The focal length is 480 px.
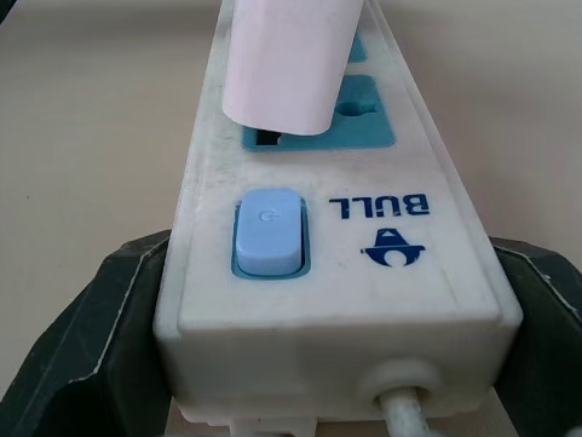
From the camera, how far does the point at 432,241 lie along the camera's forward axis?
80mm

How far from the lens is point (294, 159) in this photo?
0.097 metres

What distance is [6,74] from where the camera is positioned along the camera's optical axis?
199 mm

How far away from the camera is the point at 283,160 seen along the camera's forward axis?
9.7 cm

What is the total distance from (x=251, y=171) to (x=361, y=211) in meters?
0.024

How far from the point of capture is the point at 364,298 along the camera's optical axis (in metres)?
0.073

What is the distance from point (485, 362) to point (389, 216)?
2.8 cm

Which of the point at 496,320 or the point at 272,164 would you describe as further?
the point at 272,164

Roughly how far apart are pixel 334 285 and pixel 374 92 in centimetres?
5.8

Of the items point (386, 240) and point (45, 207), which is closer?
point (386, 240)

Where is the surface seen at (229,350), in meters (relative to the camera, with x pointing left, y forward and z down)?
(0.009, 0.072, 0.020)

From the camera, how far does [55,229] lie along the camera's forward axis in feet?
0.437

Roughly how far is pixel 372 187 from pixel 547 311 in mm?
36

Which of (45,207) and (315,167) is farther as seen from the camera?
(45,207)

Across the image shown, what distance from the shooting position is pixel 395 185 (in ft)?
0.297

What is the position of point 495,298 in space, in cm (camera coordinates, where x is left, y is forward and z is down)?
(-3.1, 7.2, 1.2)

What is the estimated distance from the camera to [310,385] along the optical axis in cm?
7.8

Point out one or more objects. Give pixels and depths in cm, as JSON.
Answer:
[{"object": "switch", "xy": [268, 231], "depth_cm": 7.8}, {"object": "strip", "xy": [327, 239], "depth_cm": 8.1}]
